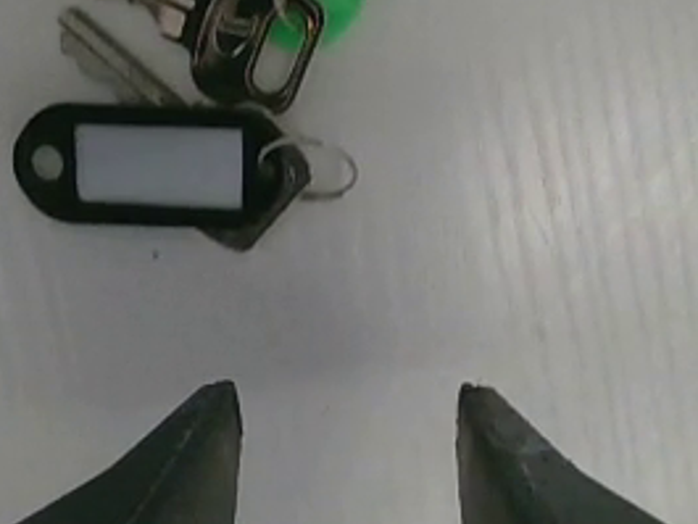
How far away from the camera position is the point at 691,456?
0.200m

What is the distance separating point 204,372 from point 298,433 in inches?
0.85

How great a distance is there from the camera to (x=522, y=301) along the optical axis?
194 mm

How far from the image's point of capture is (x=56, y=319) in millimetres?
193

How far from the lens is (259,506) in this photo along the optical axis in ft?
0.656

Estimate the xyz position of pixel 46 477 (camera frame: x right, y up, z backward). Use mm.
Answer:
(-58, -42, -198)

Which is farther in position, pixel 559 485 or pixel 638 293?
pixel 638 293

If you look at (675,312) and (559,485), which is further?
(675,312)

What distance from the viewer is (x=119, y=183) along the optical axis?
18.8cm

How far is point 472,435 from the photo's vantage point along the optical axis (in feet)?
0.418

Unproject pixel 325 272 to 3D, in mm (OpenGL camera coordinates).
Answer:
(-4, -2, -193)

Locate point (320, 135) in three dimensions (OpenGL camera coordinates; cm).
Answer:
(-0.5, 2.3, -18.9)

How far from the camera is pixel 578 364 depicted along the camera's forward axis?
0.196 metres

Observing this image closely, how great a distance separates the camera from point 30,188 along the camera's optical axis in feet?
0.615

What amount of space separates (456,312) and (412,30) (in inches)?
2.06

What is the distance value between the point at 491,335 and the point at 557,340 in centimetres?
1.3

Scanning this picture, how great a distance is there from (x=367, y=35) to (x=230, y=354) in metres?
0.064

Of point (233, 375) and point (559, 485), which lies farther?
point (233, 375)

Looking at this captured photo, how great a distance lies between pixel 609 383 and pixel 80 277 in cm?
10.2

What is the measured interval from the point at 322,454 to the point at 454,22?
84 mm

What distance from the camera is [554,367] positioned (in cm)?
19.6
